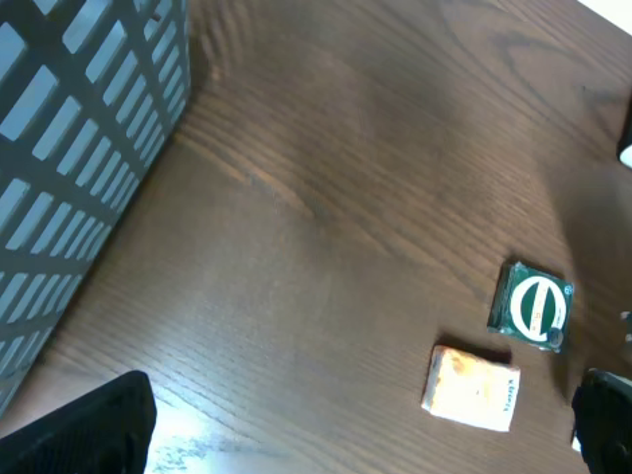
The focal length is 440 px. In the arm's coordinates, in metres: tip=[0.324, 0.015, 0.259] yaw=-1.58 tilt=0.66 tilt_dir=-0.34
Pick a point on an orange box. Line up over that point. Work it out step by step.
Orange box: pixel (472, 390)
Going straight down, the gripper lands at: (277, 337)
Error right in the image ≈ 0.154 m
Error up in the image ≈ -0.041 m
Image right, in the arm's axes = (cos(yaw), sin(yaw)) = (cos(-1.58), sin(-1.58)) = (-0.009, -1.000)
Image up, in the arm's axes = (-sin(yaw), cos(yaw)) = (1.000, -0.009)
Move = error right × image right + error up × image up = 0.154 × (-0.009, -1.000) + (-0.041) × (1.000, -0.009) = (-0.042, -0.154) m
Target = tip + move = (0.324, 0.015) + (-0.042, -0.154) = (0.282, -0.139) m
Length of the move = √((-0.042)² + (-0.154)²) = 0.160 m
Already lined up (within 0.02 m)? 0.160 ≥ 0.02, so no
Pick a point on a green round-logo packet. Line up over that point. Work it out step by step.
Green round-logo packet: pixel (535, 306)
Going straight down, the gripper lands at: (277, 337)
Error right in the image ≈ 0.220 m
Error up in the image ≈ 0.027 m
Image right, in the arm's axes = (cos(yaw), sin(yaw)) = (cos(-1.58), sin(-1.58)) = (-0.009, -1.000)
Image up, in the arm's axes = (-sin(yaw), cos(yaw)) = (1.000, -0.009)
Move = error right × image right + error up × image up = 0.220 × (-0.009, -1.000) + 0.027 × (1.000, -0.009) = (0.025, -0.220) m
Target = tip + move = (0.324, 0.015) + (0.025, -0.220) = (0.349, -0.205) m
Length of the move = √(0.025² + (-0.220)²) = 0.221 m
Already lined up (within 0.02 m)? 0.221 ≥ 0.02, so no
